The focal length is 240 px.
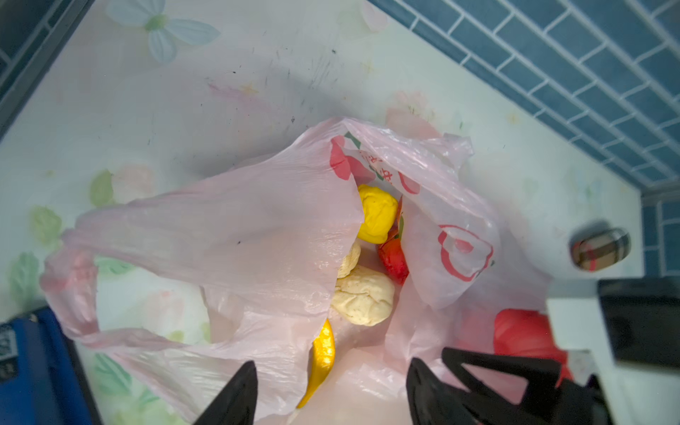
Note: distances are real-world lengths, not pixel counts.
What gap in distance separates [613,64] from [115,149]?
76.8 cm

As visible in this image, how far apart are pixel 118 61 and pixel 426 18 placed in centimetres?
47.6

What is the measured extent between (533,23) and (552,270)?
41.7 cm

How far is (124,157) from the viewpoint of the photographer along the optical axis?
25.7cm

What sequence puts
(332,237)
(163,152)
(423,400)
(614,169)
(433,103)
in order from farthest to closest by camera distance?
1. (614,169)
2. (433,103)
3. (163,152)
4. (332,237)
5. (423,400)

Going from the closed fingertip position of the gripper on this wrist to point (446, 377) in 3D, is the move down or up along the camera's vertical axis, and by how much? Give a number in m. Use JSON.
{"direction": "down", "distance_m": 0.094}

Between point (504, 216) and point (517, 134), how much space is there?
0.181m

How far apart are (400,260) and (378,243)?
0.131 ft

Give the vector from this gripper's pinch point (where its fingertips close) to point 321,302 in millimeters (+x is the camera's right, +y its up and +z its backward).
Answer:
(-7, -1, -87)

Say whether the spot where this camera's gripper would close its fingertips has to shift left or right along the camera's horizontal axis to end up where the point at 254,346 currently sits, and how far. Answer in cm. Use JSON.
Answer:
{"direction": "left", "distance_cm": 5.7}

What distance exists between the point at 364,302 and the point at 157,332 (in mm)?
216

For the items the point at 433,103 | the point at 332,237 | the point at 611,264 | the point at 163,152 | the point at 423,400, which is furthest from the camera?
the point at 611,264

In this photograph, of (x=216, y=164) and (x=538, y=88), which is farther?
(x=538, y=88)

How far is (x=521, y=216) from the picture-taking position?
465 millimetres

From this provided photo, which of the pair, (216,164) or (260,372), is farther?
(216,164)

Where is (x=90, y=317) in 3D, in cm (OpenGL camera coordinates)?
(-14.6, -5.0, -14.4)

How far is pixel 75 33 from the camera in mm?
259

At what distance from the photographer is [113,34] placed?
271 mm

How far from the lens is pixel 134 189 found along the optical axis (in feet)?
0.838

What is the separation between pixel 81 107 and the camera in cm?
25.1

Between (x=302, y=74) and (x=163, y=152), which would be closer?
(x=163, y=152)

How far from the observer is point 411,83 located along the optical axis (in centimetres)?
41.6

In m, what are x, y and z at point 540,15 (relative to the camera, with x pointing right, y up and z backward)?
(0.336, 0.322, -0.384)

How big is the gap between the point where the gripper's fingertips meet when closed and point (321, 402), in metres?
0.240

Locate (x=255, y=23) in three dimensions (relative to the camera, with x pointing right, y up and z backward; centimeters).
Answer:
(-10.6, 27.0, -33.3)

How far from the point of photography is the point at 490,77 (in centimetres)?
49.2

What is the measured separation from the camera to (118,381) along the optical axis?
0.227m
